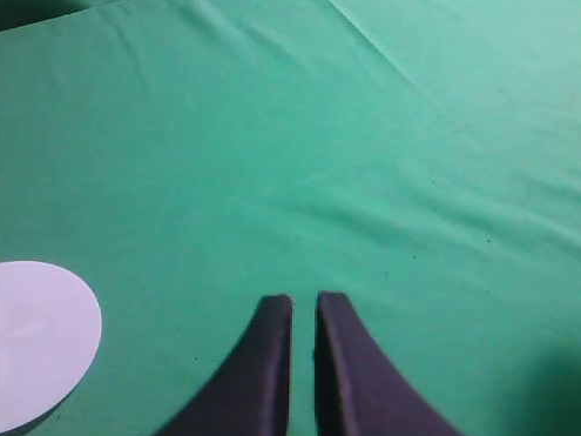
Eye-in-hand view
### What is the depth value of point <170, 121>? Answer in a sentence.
In this image, the depth of point <170, 121> is roughly 49.9 cm.

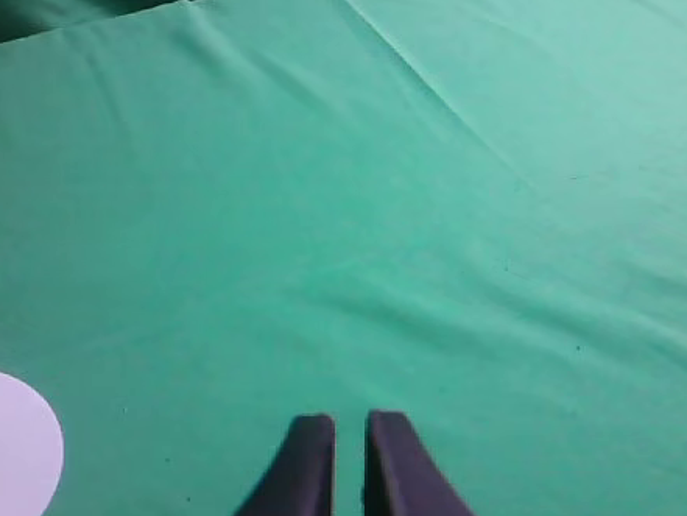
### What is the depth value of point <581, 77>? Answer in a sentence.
In this image, the depth of point <581, 77> is roughly 58.2 cm.

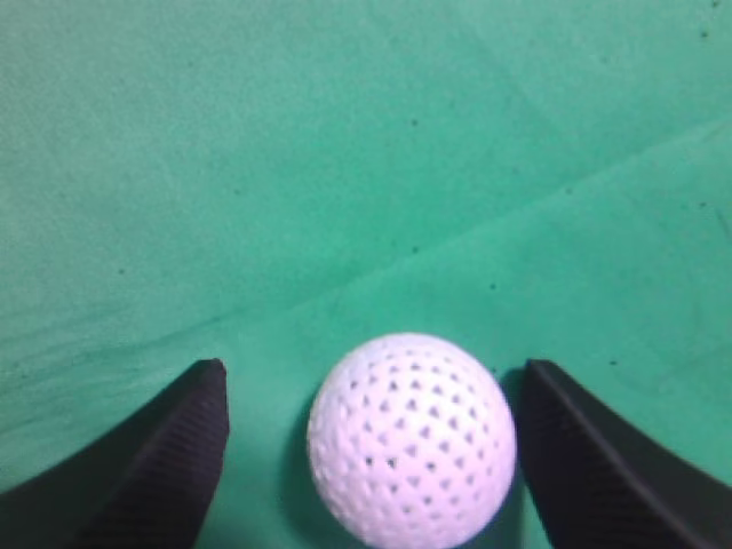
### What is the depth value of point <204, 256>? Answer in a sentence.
In this image, the depth of point <204, 256> is roughly 13.4 cm.

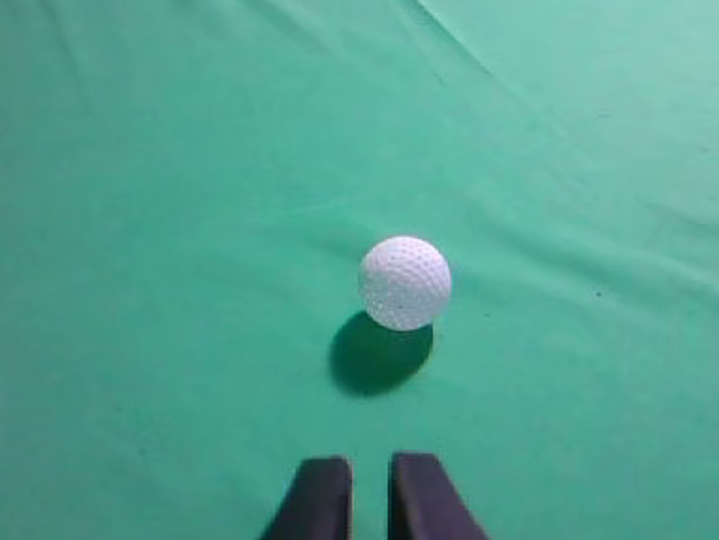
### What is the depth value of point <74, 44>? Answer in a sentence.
In this image, the depth of point <74, 44> is roughly 56.8 cm.

